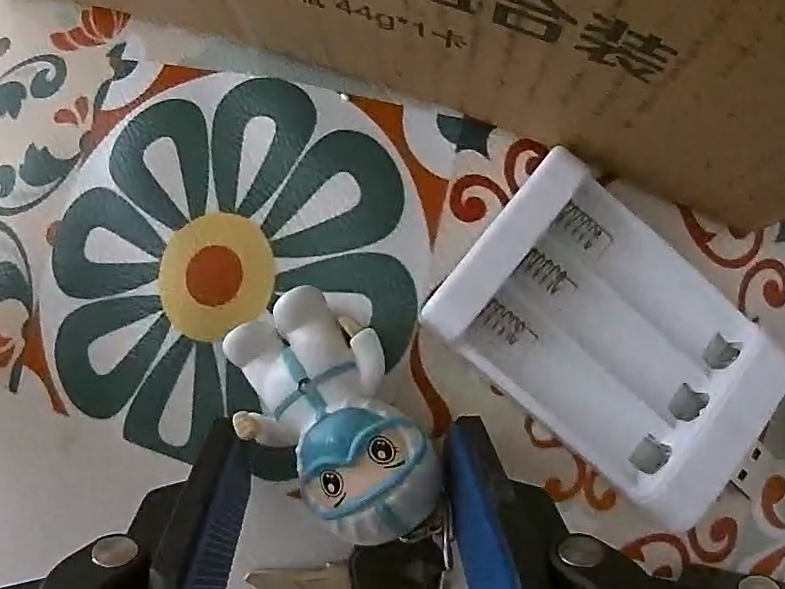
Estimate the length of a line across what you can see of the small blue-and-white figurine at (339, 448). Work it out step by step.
Actual span: about 4.8 cm
Edges: (272, 314), (386, 540)
Apparent span = sqrt((386 - 272)^2 + (540 - 314)^2) = 253 px
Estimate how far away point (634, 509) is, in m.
0.12
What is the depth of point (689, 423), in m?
0.11
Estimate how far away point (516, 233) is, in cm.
11.5
